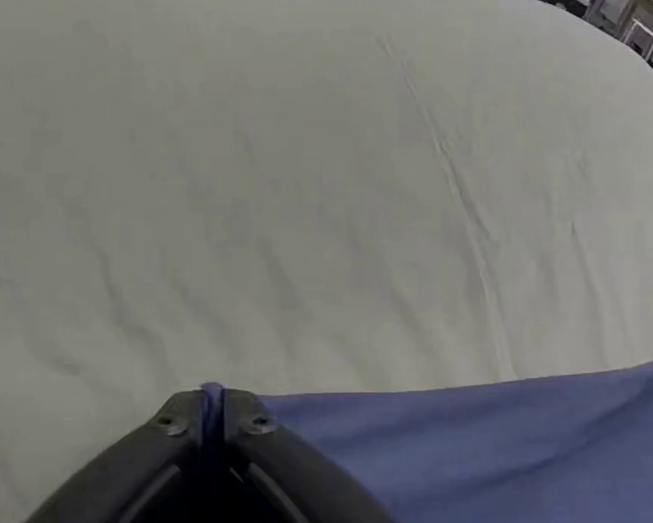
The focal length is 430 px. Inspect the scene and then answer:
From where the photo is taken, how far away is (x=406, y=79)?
16.11 inches

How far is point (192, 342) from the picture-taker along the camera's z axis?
19.7cm

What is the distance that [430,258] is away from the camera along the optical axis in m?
0.280

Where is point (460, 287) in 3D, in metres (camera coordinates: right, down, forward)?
(0.086, 0.018, 0.276)

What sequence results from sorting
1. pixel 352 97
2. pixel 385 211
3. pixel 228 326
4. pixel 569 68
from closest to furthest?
pixel 228 326, pixel 385 211, pixel 352 97, pixel 569 68

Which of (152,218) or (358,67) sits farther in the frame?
(358,67)

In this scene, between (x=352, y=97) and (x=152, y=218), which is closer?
(x=152, y=218)

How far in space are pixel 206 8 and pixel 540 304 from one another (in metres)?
0.408

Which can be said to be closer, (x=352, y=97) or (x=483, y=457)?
(x=483, y=457)

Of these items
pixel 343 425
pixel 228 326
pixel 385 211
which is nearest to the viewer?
pixel 343 425

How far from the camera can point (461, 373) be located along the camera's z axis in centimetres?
24.2

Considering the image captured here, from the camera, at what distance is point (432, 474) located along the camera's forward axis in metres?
0.160

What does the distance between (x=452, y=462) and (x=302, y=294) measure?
0.115m

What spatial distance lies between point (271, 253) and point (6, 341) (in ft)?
0.479

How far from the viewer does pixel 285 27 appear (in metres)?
0.403

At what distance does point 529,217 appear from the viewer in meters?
0.342

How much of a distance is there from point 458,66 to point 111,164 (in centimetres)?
41.2

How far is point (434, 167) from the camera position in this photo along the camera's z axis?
335 millimetres

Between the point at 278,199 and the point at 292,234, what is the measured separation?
0.027 m

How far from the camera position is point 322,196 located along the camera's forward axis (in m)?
0.278

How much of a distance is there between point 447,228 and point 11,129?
30.5cm

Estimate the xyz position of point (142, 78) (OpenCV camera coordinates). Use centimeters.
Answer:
(-13.5, -13.9, 28.7)

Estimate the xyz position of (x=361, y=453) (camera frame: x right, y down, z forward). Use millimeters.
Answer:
(16, 72, 158)
